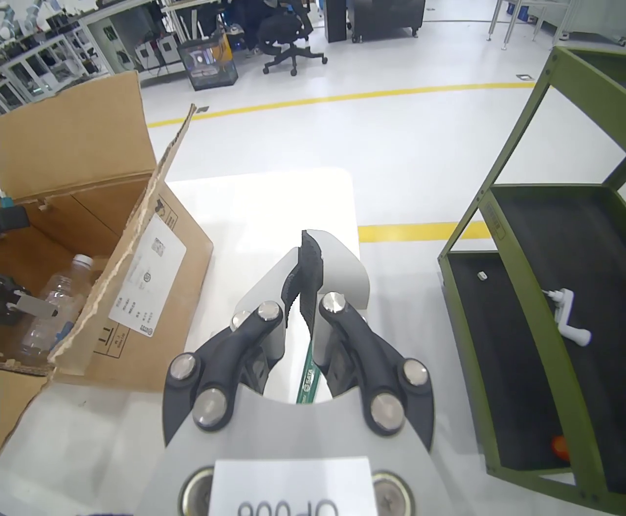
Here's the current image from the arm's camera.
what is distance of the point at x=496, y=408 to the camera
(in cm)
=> 58.1 centimetres.
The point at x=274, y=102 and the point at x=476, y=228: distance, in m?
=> 1.873 metres.
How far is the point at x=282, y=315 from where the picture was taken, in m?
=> 0.087 metres.
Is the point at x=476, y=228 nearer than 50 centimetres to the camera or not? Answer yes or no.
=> No.
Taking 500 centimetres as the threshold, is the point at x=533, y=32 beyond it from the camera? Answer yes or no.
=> No.
